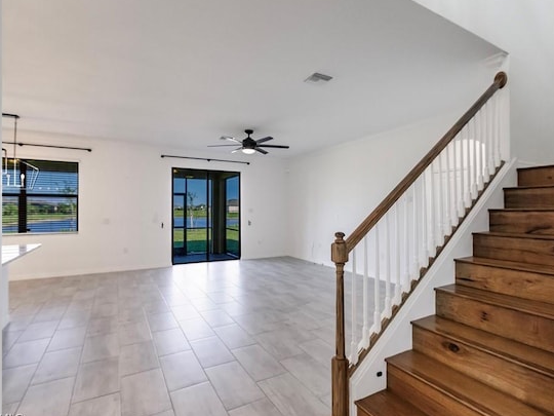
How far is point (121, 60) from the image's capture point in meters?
2.85

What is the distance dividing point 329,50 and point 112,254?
5.76 meters

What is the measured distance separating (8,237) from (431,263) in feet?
22.3

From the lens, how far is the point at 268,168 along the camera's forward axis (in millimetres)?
7992

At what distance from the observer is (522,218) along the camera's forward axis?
2.30m

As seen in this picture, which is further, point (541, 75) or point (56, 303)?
point (56, 303)

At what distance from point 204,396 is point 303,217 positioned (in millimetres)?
5885

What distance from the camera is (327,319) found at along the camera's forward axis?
11.1 ft

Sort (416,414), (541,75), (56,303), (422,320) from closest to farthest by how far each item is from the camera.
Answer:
(416,414)
(422,320)
(541,75)
(56,303)

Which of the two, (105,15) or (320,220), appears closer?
(105,15)

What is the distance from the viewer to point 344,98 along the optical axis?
3.79 metres

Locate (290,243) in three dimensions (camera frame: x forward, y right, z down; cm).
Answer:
(819, 39, 100)

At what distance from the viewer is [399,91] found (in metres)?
3.60

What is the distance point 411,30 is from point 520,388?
2500 mm

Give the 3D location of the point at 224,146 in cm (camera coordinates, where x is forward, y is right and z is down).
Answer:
(654, -116, -135)

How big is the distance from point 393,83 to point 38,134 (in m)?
6.20

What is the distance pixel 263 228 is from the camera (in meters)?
7.95

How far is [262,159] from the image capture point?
7.87 metres

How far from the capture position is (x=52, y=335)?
3051 mm

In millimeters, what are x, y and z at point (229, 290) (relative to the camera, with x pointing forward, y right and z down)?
(4732, -761, 1315)

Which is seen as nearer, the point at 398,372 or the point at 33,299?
the point at 398,372

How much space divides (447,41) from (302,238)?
5697 millimetres

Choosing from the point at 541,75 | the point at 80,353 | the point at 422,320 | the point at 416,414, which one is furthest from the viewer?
the point at 541,75
